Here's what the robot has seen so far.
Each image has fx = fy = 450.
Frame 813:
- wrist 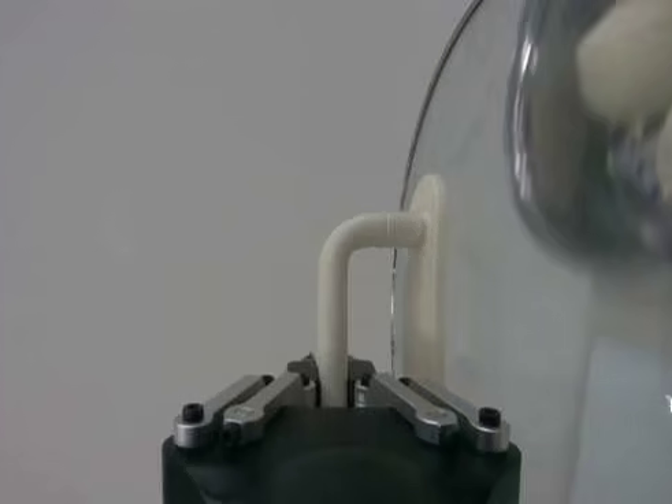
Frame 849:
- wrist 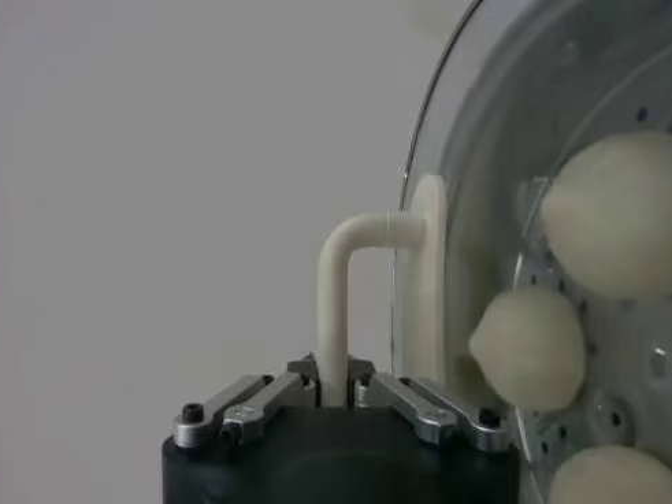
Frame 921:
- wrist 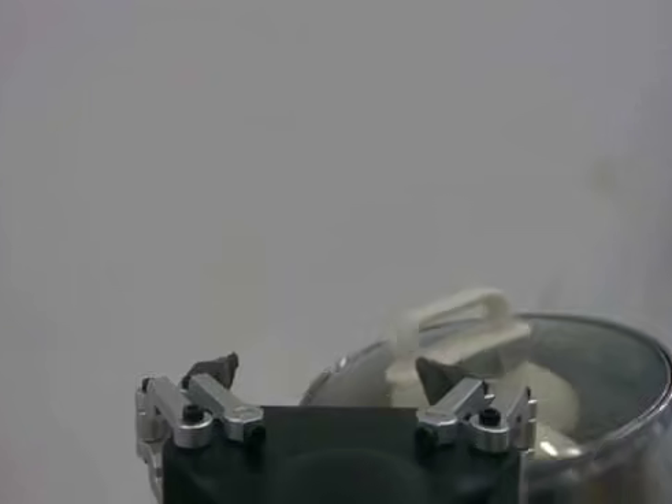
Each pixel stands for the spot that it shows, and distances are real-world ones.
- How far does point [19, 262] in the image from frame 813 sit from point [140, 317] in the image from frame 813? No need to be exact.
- 15 cm
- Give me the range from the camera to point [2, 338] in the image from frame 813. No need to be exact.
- 48 cm
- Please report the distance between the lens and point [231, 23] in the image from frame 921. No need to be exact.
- 65 cm
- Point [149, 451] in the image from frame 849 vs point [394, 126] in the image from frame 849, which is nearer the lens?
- point [149, 451] in the image from frame 849
